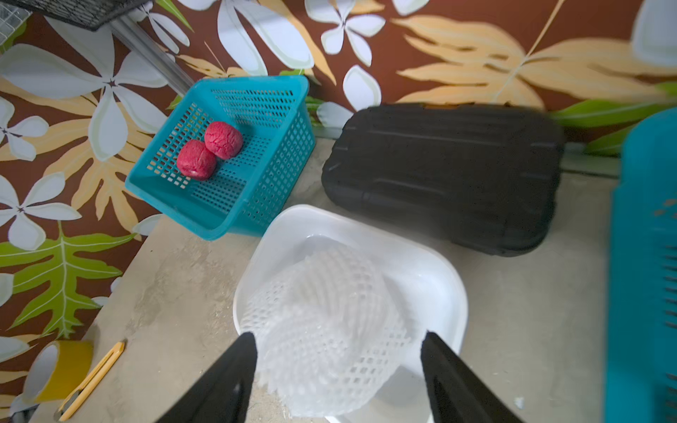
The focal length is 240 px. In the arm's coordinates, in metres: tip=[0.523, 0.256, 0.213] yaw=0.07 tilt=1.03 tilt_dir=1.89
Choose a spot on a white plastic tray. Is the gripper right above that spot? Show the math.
White plastic tray: at (421, 278)
Going straight down, the gripper lands at: (407, 353)
Error right in the image ≈ 0.025 m
Error up in the image ≈ 0.069 m
Image right, in the arm's axes = (cos(yaw), sin(yaw)) = (cos(0.07), sin(0.07)) = (0.998, 0.070)
Image up, in the arm's axes = (-sin(yaw), cos(yaw)) = (-0.070, 0.998)
Move = error right * image right + error up * image up = 0.025 * (0.998, 0.070) + 0.069 * (-0.070, 0.998) = (0.020, 0.071) m
Target = tip + move = (0.523, 0.256) + (0.020, 0.071) = (0.543, 0.327) m
Length of the move = sqrt(0.020^2 + 0.071^2) = 0.074 m
Lined up (within 0.02 m)? 0.074 >= 0.02, so no
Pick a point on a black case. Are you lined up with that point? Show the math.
Black case: at (452, 172)
Going straight down, the gripper lands at: (407, 353)
Error right in the image ≈ 0.074 m
Error up in the image ≈ 0.151 m
Image right, in the arm's axes = (cos(yaw), sin(yaw)) = (cos(0.07), sin(0.07)) = (0.998, 0.070)
Image up, in the arm's axes = (-sin(yaw), cos(yaw)) = (-0.070, 0.998)
Move = error right * image right + error up * image up = 0.074 * (0.998, 0.070) + 0.151 * (-0.070, 0.998) = (0.063, 0.156) m
Target = tip + move = (0.523, 0.256) + (0.063, 0.156) = (0.586, 0.412) m
Length of the move = sqrt(0.063^2 + 0.156^2) = 0.168 m
Lined up (within 0.02 m)? 0.168 >= 0.02, so no
